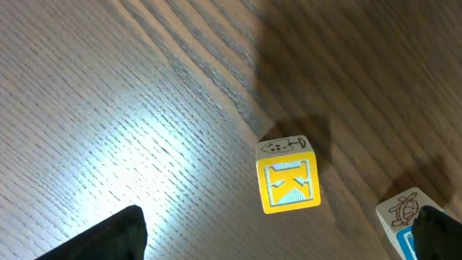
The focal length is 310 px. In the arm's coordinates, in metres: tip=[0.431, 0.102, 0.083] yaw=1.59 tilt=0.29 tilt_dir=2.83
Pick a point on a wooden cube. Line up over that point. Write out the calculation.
Wooden cube: at (287, 166)
Going straight down, the gripper lands at: (263, 161)
Offset right in the image ~ 0.012 m
Offset up in the image ~ -0.002 m
Image right, in the arm's axes = (cos(yaw), sin(yaw)) = (cos(1.59), sin(1.59)) = (-0.019, 1.000)
Image up, in the arm's axes = (-sin(yaw), cos(yaw)) = (-1.000, -0.019)
Move = offset right * image right + offset up * image up = 0.012 * (-0.019, 1.000) + (-0.002) * (-1.000, -0.019) = (0.002, 0.012) m
Target = tip + move = (0.431, 0.102) + (0.002, 0.012) = (0.433, 0.114) m
Distance to move = sqrt(0.002**2 + 0.012**2) = 0.012 m
Lined up before moving (within 0.02 m)? 0.012 < 0.02, so yes
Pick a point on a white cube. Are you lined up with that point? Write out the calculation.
White cube: at (397, 210)
Going straight down, the gripper lands at: (263, 161)
Offset right in the image ~ 0.080 m
Offset up in the image ~ -0.038 m
Image right, in the arm's axes = (cos(yaw), sin(yaw)) = (cos(1.59), sin(1.59)) = (-0.019, 1.000)
Image up, in the arm's axes = (-sin(yaw), cos(yaw)) = (-1.000, -0.019)
Move = offset right * image right + offset up * image up = 0.080 * (-0.019, 1.000) + (-0.038) * (-1.000, -0.019) = (0.036, 0.081) m
Target = tip + move = (0.431, 0.102) + (0.036, 0.081) = (0.467, 0.183) m
Distance to move = sqrt(0.036**2 + 0.081**2) = 0.089 m
Lined up (within 0.02 m)? 0.089 >= 0.02, so no
